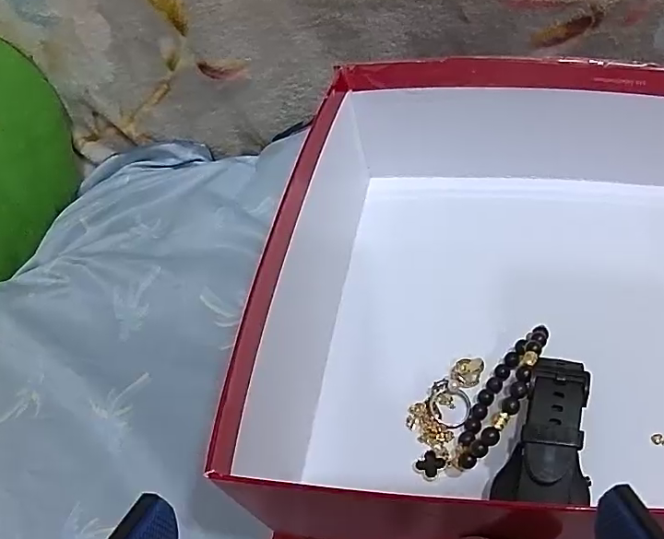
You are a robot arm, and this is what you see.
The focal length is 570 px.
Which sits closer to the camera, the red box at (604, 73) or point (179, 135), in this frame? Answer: the red box at (604, 73)
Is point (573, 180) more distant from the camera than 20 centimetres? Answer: yes
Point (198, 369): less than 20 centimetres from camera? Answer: no
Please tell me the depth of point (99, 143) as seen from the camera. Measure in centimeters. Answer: approx. 53.2 centimetres
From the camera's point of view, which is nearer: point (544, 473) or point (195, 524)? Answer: point (544, 473)
